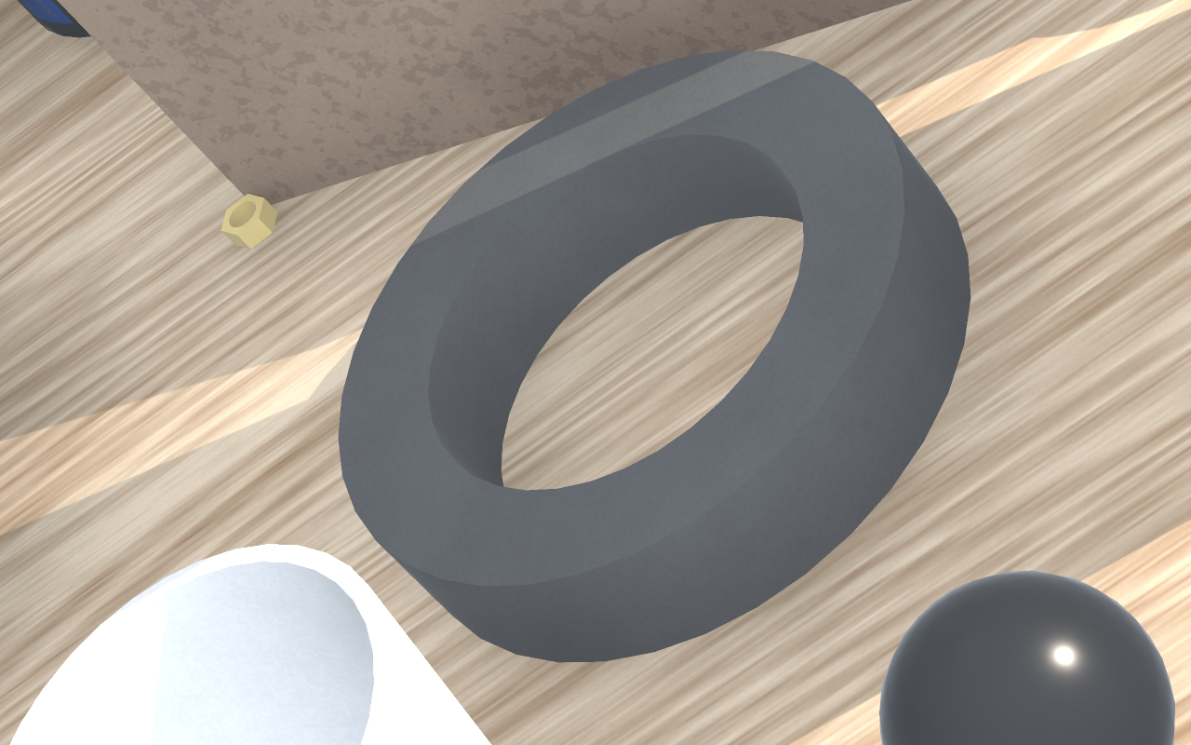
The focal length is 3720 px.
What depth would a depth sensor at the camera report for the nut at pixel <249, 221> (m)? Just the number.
0.753
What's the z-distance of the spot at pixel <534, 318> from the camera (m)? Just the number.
0.684
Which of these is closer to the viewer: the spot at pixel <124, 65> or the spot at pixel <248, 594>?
spot at pixel <248, 594>
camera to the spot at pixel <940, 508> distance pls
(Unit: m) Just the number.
0.608
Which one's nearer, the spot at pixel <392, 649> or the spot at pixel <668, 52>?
spot at pixel <392, 649>
